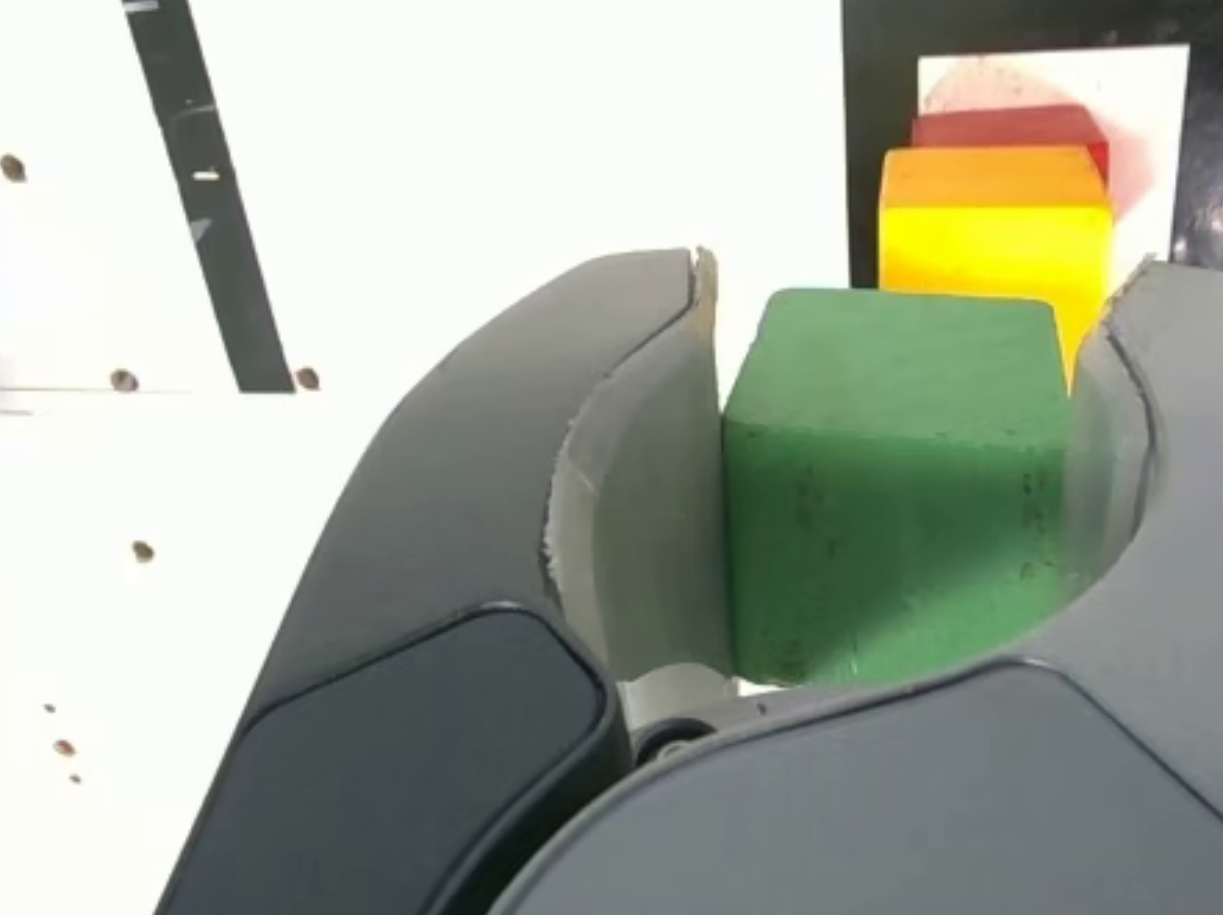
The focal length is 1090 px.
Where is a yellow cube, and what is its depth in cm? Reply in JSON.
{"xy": [996, 223], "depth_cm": 19.2}
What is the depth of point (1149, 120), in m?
0.26
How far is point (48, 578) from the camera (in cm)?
38.6
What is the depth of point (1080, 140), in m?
0.24
